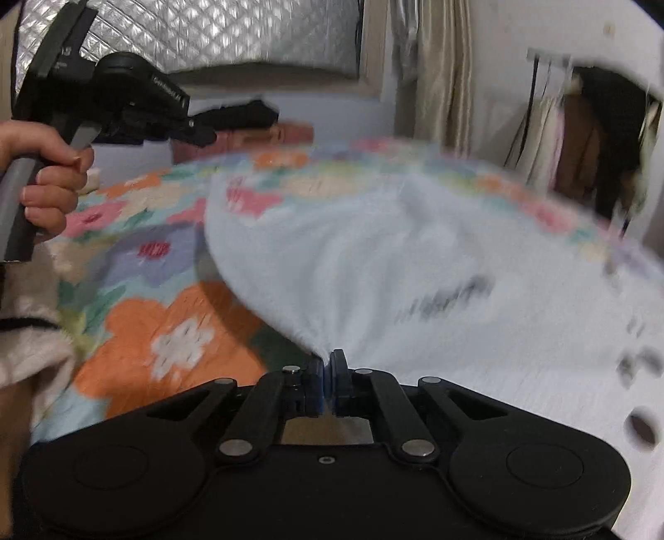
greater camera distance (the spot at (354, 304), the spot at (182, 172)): spot at (182, 172)
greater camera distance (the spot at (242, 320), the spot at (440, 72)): spot at (440, 72)
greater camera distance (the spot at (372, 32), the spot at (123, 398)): spot at (372, 32)
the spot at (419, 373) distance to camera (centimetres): 22.7
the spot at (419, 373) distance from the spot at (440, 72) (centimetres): 140.6
